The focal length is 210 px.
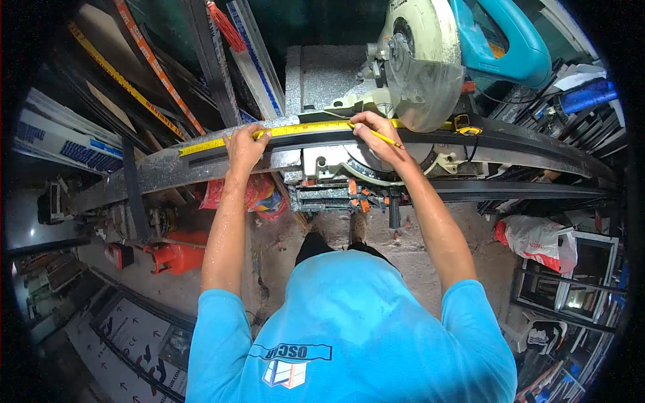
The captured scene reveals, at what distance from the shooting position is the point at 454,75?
15.9 cm

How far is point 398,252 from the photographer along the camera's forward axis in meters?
1.345

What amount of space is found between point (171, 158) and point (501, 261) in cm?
216.5

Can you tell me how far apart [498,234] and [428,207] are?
1425 mm

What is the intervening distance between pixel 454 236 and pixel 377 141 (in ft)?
0.762

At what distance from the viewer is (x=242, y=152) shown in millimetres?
407

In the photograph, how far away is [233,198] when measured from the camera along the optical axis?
37.9cm

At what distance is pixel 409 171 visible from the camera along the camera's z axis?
373 mm

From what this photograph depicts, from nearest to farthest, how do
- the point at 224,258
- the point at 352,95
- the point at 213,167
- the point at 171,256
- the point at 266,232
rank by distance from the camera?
the point at 224,258 < the point at 352,95 < the point at 213,167 < the point at 171,256 < the point at 266,232

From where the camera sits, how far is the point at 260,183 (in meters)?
1.011

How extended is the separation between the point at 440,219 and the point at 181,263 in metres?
1.432

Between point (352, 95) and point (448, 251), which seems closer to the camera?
point (448, 251)

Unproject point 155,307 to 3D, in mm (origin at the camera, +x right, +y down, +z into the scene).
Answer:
(-1700, 954, 1433)

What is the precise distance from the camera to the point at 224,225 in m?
0.351

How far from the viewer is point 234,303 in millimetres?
281

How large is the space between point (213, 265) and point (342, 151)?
1.289 feet

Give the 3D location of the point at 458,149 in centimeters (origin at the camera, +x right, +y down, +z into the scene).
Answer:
(38.5, -18.2, 46.9)

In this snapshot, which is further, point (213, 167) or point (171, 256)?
point (171, 256)

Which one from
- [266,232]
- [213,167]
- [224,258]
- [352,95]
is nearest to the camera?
[224,258]

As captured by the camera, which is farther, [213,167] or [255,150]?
[213,167]

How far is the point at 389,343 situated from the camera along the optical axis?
0.727ft

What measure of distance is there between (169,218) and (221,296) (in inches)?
54.12

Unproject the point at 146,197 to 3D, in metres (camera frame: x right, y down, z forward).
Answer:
(-0.996, -0.095, 0.855)
